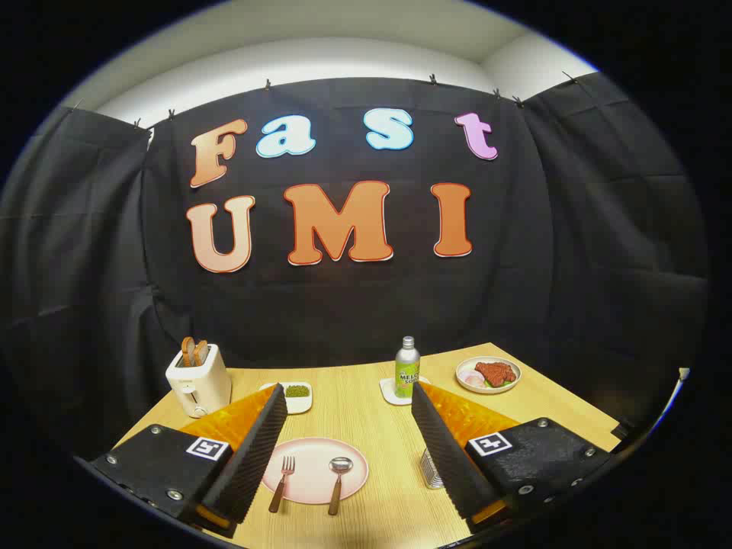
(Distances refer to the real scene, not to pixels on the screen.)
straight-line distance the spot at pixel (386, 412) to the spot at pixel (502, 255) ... 761 millimeters
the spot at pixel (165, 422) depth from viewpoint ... 362 millimeters
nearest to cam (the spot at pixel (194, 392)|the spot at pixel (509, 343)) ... The spot at pixel (194, 392)
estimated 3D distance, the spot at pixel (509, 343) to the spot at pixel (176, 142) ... 1791 millimeters
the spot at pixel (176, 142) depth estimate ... 698 millimeters
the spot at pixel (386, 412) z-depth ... 512 millimeters
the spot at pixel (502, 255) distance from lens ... 872 millimeters
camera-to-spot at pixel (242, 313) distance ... 832 millimeters
